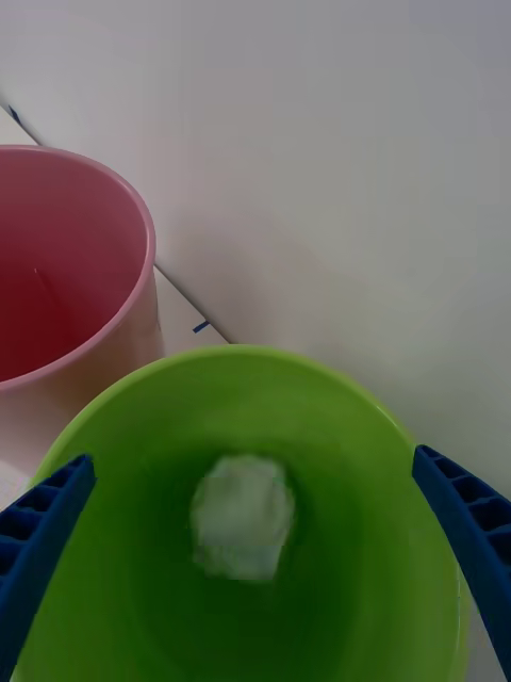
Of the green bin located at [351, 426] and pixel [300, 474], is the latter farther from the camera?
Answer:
Yes
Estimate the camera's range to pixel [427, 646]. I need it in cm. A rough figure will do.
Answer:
~15cm
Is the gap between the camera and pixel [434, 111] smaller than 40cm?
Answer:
Yes
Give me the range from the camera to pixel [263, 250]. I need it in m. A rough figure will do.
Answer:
~0.32m
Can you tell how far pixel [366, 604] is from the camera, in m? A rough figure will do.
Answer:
~0.20m
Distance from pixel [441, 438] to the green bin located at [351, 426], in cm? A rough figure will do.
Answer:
~11cm
